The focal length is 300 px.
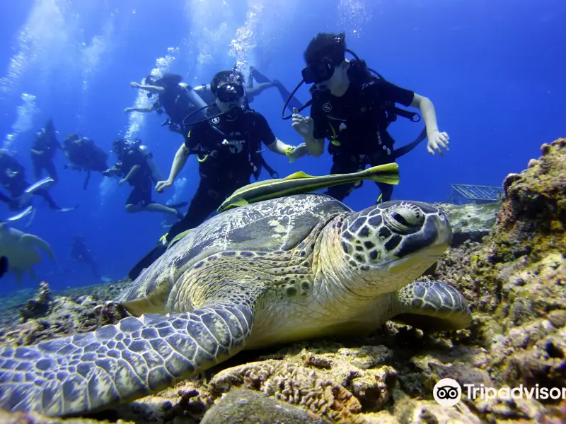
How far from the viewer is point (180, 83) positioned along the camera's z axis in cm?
929

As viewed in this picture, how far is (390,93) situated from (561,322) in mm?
3735

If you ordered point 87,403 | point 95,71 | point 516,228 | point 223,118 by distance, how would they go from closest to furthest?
point 87,403 < point 516,228 < point 223,118 < point 95,71

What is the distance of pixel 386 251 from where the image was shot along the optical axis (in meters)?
1.64

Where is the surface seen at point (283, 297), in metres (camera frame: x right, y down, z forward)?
(0.00, 0.55, 1.91)

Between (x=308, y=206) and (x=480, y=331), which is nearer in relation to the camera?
(x=480, y=331)

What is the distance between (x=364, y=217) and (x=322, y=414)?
108cm

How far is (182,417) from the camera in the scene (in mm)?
1198

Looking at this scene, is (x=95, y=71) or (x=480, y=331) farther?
(x=95, y=71)

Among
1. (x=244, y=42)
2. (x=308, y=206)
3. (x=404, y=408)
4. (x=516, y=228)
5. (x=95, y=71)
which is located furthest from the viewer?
(x=95, y=71)

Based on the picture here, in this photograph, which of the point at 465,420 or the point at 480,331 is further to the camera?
the point at 480,331

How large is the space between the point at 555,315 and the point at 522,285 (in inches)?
16.8

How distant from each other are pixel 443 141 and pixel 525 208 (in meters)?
1.49

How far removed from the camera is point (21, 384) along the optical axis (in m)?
1.04

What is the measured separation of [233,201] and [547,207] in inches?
98.2

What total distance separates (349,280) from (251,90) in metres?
12.1

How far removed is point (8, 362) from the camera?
1.16 metres

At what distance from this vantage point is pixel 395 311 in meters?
2.12

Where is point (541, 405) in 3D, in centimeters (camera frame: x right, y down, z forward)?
(88, 66, 104)

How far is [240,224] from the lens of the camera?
2.51m

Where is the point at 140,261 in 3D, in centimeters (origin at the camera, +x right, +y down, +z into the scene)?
(-296, 102, 608)

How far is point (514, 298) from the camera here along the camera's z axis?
5.49 feet

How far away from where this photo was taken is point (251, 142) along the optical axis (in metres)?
5.33
